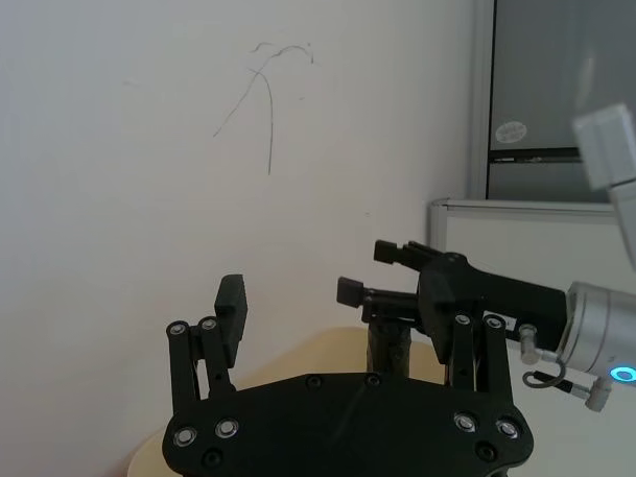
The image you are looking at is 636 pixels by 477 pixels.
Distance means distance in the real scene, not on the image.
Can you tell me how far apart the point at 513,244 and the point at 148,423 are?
0.678 meters

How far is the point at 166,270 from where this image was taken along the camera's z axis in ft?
1.267

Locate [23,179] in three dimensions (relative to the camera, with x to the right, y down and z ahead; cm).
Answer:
(-20.2, -4.1, 28.2)

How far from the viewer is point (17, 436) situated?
0.303 metres

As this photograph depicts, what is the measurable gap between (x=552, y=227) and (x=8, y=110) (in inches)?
30.86

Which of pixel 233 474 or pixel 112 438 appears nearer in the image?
pixel 233 474

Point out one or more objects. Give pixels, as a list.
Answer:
- garbage bag [391,351]

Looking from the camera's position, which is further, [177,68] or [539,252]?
[539,252]

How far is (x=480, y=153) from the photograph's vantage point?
101.6cm

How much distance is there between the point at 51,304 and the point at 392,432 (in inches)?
11.99

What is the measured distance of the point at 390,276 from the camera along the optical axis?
74.4 centimetres

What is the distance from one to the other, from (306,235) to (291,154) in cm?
10.6

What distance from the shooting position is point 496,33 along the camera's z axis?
0.969 m

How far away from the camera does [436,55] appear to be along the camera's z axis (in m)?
0.785

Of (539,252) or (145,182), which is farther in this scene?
(539,252)

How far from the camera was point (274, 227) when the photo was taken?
484 mm

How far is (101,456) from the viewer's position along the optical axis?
0.358 metres

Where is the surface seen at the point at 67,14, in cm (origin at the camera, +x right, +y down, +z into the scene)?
(-17.6, -15.8, 28.8)
